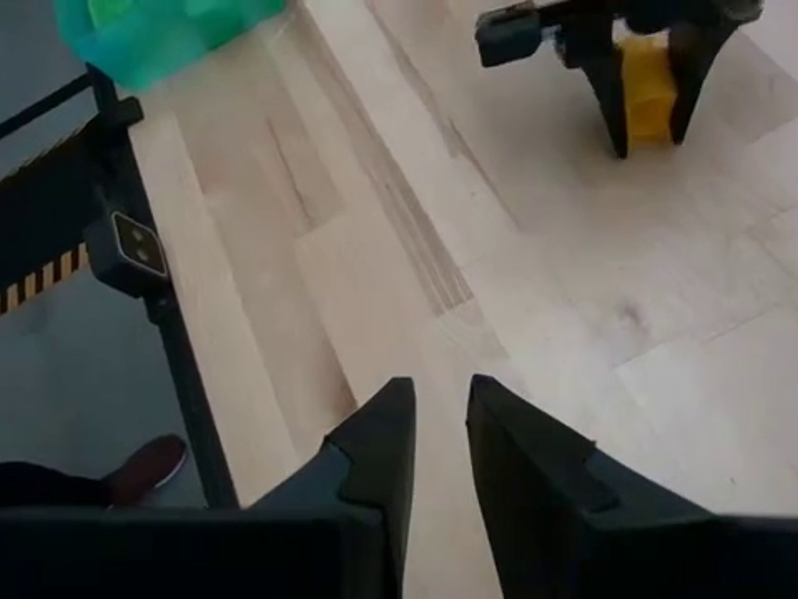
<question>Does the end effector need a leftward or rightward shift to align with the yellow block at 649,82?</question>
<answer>right</answer>
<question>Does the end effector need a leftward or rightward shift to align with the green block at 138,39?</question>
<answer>left</answer>
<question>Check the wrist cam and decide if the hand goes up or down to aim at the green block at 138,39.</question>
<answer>up</answer>
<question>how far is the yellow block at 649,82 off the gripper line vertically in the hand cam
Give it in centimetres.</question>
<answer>up 6.7cm</answer>
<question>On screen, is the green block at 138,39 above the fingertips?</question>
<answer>yes</answer>
